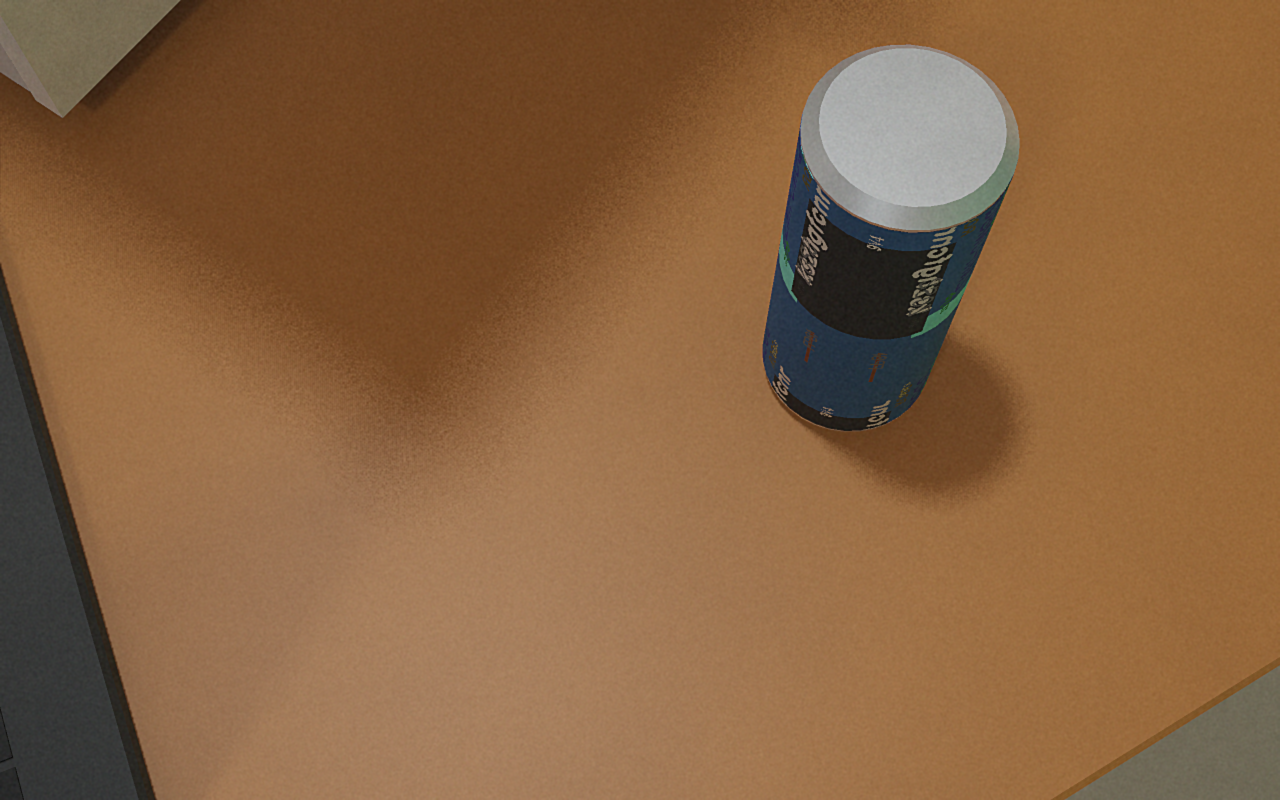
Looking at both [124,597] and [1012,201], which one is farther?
[1012,201]

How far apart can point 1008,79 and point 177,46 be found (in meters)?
0.290

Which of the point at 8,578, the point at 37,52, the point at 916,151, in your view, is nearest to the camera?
the point at 916,151

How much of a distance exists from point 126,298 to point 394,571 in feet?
0.429

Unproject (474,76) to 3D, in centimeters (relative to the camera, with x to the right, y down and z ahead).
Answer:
(-5.7, -11.2, 53.7)

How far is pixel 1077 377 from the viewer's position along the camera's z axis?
1.614ft

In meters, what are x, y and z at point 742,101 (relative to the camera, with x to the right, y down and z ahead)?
(0.035, -0.103, 0.533)

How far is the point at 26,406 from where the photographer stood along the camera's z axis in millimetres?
475

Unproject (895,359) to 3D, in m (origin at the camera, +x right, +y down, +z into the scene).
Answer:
(0.071, -0.011, 0.432)

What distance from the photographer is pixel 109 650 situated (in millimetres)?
452

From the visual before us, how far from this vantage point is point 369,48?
0.542 m

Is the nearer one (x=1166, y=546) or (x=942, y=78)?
(x=942, y=78)

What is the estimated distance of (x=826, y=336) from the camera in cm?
42.6

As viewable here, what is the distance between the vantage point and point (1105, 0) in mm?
550

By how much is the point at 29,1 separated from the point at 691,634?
27.6 cm

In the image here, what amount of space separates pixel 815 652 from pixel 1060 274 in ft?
0.500

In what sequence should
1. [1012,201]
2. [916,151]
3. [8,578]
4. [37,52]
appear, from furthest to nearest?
[1012,201], [37,52], [8,578], [916,151]

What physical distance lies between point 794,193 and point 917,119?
37mm

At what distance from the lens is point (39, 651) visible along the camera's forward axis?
1.457 feet

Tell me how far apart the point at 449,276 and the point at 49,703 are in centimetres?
17.8

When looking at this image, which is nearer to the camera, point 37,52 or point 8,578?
point 8,578

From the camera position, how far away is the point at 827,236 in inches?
15.08

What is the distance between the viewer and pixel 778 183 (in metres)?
0.520
